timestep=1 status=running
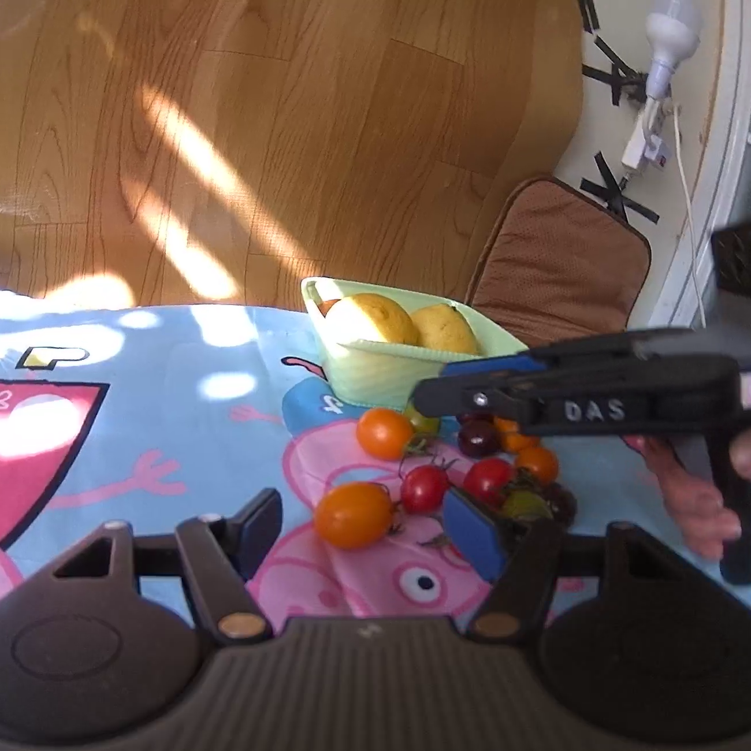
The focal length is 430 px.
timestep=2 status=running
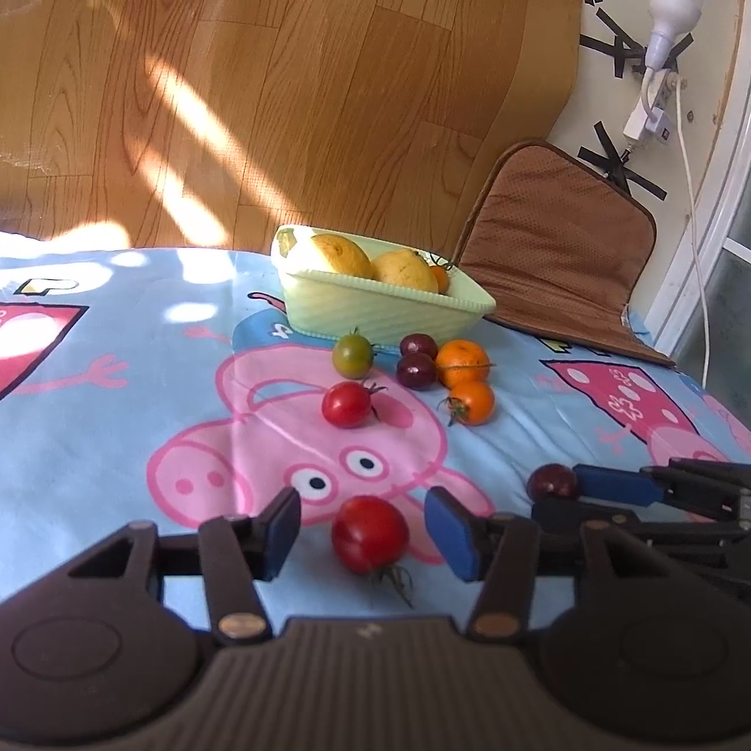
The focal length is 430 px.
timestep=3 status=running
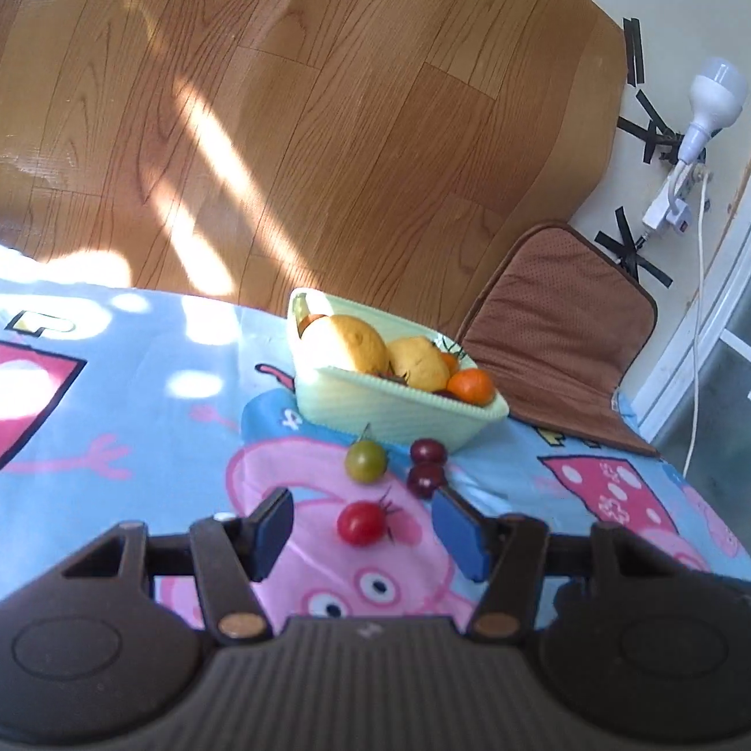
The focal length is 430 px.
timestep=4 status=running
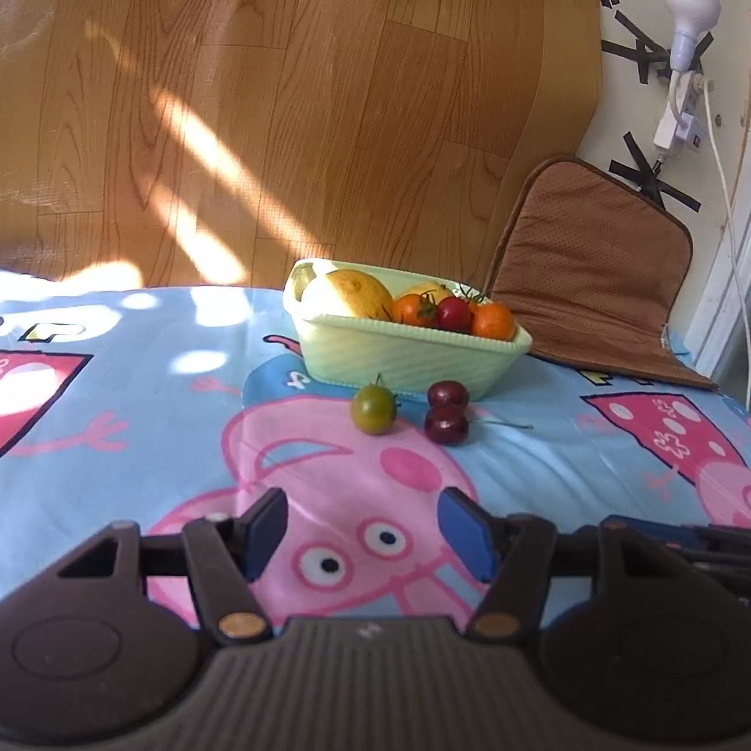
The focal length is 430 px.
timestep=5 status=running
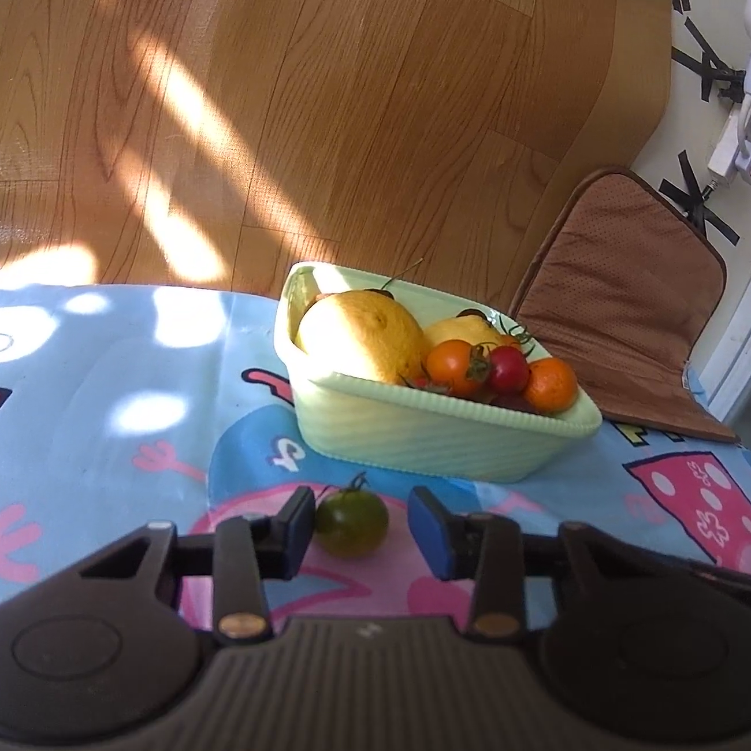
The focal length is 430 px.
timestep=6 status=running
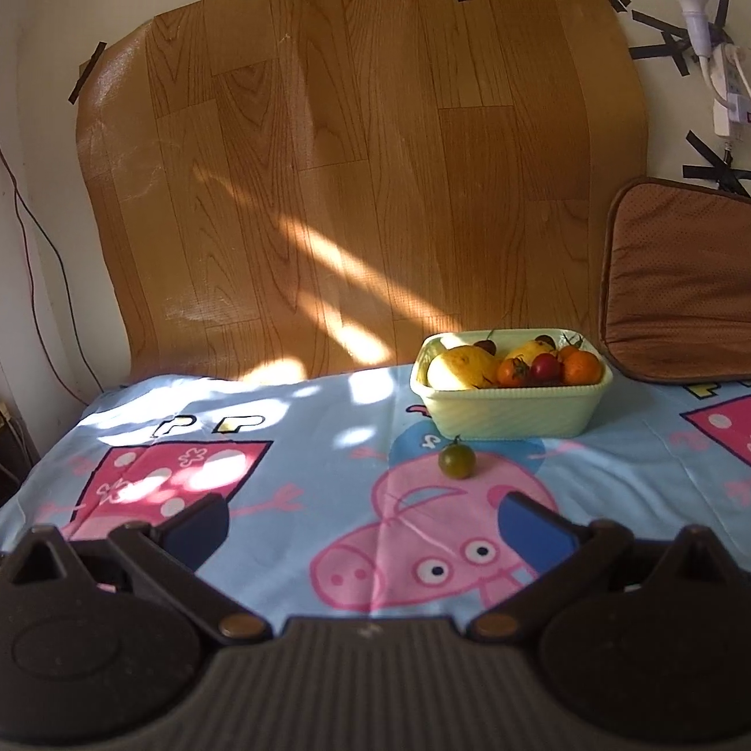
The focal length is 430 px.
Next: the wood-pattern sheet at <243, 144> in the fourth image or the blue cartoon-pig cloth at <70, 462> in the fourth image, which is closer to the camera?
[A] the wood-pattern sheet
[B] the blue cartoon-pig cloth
B
